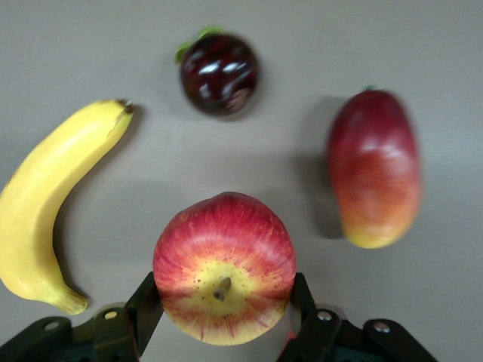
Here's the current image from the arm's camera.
width of the dark shiny plum:
5.7 centimeters
the blushed oblong mango overall length:
11.8 centimeters
closest to lens, the apple or the banana:
The apple
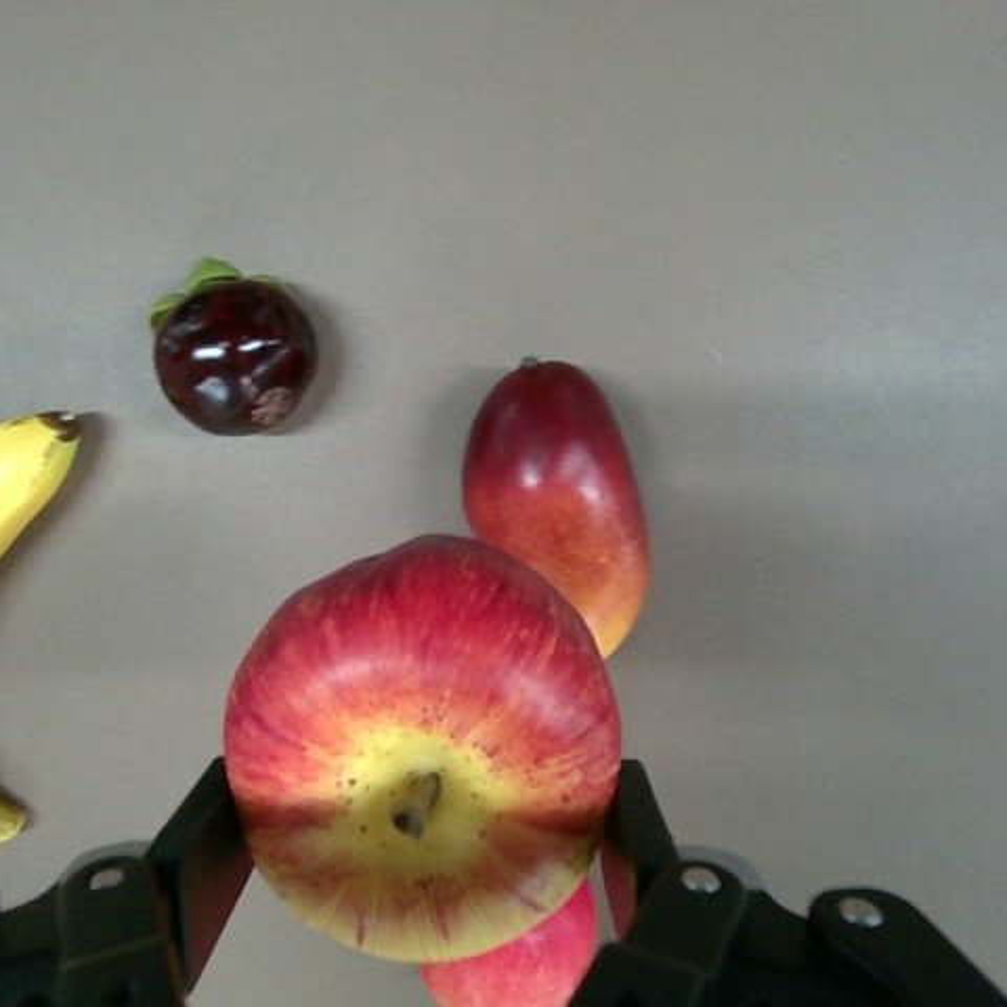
width of the dark maroon round fruit:
5.8 centimeters
